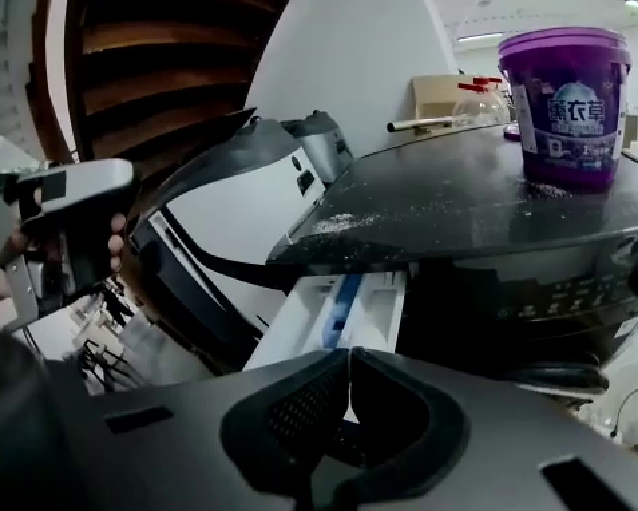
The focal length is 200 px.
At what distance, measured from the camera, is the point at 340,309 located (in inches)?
9.36

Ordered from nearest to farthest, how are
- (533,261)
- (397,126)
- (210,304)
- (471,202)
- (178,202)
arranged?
(533,261) < (471,202) < (178,202) < (397,126) < (210,304)

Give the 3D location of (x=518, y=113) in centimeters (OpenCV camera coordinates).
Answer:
(23.7, -17.8, 14.4)

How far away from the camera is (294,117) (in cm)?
143.1

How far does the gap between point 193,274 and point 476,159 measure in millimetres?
779

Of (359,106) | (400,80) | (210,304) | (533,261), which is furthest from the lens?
(359,106)

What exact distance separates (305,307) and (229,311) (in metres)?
0.49

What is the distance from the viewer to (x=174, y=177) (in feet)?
1.61

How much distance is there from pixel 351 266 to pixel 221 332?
85.3 centimetres

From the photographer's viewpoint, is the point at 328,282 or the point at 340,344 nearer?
the point at 340,344

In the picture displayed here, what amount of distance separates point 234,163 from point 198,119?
1260 mm

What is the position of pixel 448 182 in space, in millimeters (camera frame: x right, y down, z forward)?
(179, -103, 238)

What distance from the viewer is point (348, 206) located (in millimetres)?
316

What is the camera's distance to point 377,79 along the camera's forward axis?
106.0cm

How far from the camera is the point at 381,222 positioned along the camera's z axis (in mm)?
230

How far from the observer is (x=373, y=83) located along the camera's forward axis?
1.09 metres

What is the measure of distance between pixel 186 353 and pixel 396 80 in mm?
2885

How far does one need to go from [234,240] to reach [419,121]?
0.79 metres

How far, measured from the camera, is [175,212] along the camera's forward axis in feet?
1.56

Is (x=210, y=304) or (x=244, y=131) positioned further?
(x=210, y=304)

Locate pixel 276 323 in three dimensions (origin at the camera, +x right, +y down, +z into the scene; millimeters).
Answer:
(-55, 85, 252)

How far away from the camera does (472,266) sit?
13.6cm

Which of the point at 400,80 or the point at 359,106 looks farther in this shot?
the point at 359,106
